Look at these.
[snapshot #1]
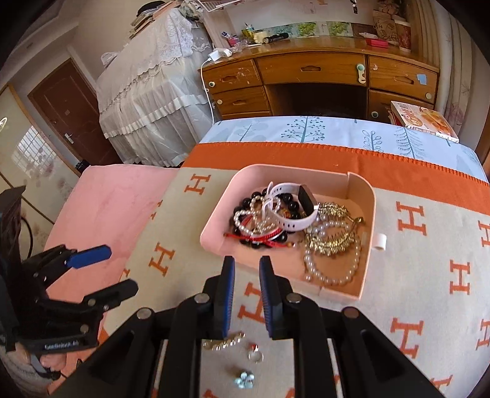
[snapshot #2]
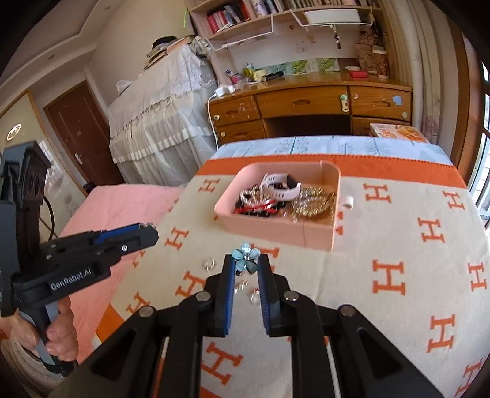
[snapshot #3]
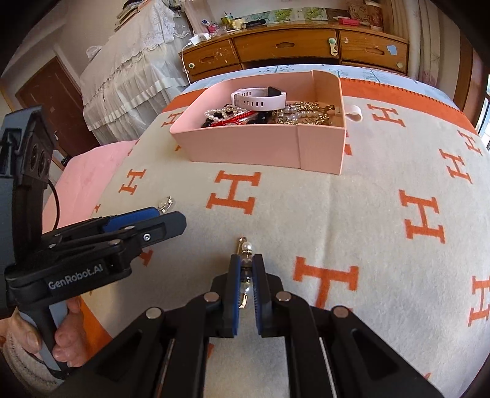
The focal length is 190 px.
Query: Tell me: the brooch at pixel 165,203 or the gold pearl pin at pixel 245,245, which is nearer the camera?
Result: The gold pearl pin
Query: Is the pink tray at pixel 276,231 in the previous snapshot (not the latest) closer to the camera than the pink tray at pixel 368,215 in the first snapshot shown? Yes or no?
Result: No
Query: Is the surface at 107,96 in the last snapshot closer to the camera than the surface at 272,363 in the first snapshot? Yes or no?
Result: No
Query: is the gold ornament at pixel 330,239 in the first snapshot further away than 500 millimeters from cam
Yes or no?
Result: No
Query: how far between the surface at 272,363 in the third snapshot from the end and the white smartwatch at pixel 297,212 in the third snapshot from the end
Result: 177 millimeters
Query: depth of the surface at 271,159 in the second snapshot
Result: 416 millimeters
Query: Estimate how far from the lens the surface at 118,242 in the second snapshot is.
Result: 126 millimeters
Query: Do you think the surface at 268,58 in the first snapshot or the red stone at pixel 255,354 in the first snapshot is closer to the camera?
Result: The red stone at pixel 255,354 in the first snapshot
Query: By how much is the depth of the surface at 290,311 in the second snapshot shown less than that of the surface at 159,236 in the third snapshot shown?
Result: 50 millimeters
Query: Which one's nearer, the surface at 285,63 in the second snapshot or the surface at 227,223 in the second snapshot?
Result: The surface at 227,223 in the second snapshot
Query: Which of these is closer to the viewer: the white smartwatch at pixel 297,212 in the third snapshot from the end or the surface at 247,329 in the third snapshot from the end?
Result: The surface at 247,329 in the third snapshot from the end
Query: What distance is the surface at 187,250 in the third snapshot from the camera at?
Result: 152 millimeters
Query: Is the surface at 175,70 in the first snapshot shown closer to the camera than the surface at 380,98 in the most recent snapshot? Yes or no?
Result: No
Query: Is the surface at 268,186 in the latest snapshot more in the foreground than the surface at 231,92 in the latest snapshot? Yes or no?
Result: Yes
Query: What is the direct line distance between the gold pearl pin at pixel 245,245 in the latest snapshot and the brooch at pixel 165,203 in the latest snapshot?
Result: 104 millimeters
